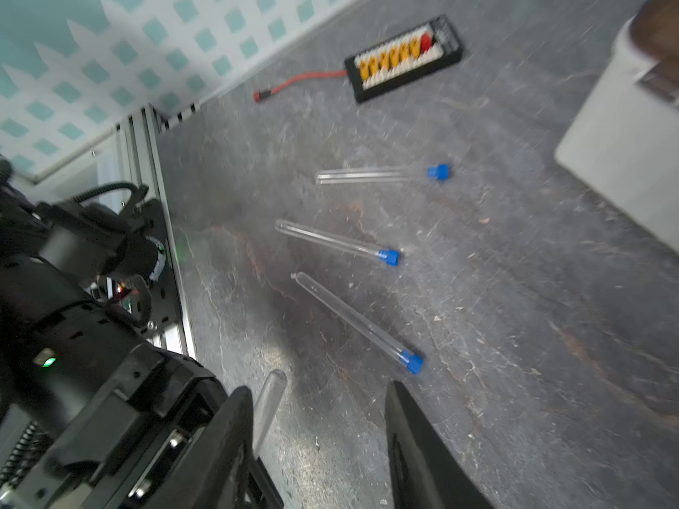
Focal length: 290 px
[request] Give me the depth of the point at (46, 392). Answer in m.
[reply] About 0.133 m
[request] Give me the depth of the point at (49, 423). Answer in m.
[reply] About 0.133 m
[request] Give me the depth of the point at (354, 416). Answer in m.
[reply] About 0.297 m
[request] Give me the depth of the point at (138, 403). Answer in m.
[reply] About 0.127 m
